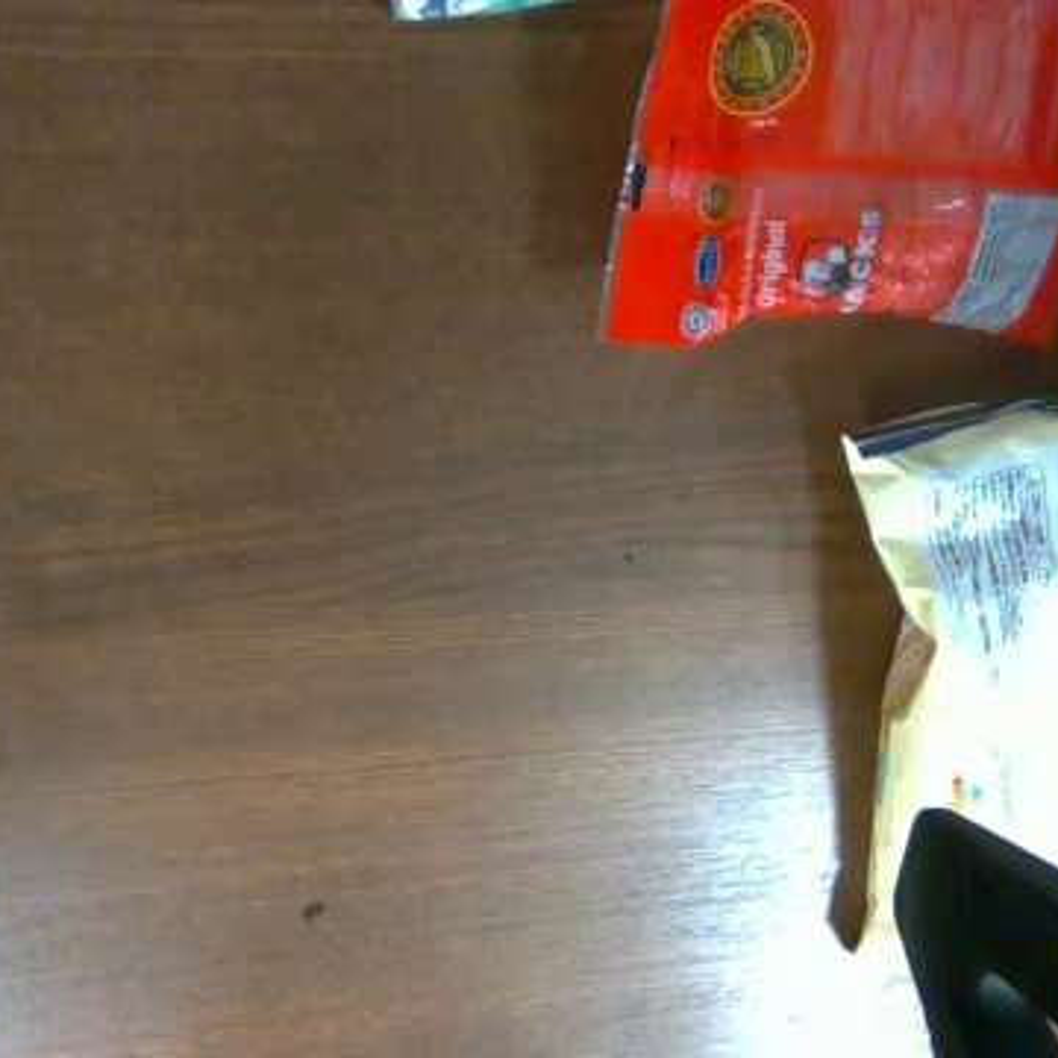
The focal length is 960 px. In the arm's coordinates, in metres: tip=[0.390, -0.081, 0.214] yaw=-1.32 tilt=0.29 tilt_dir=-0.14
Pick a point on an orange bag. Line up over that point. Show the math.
Orange bag: at (868, 148)
Where the gripper would land: (359, 503)
Offset right in the image: about 0.141 m
Offset up in the image: about 0.107 m
Image right, in the arm's axes = (cos(yaw), sin(yaw)) = (cos(-1.32), sin(-1.32)) = (0.248, -0.969)
Image up, in the arm's axes = (-sin(yaw), cos(yaw)) = (0.969, 0.248)
Move = offset right * image right + offset up * image up = 0.141 * (0.248, -0.969) + 0.107 * (0.969, 0.248) = (0.139, -0.110) m
Target = tip + move = (0.390, -0.081) + (0.139, -0.110) = (0.529, -0.191) m
Length of the move = sqrt(0.139^2 + (-0.110)^2) = 0.177 m
Already lined up (within 0.02 m)? 0.177 >= 0.02, so no
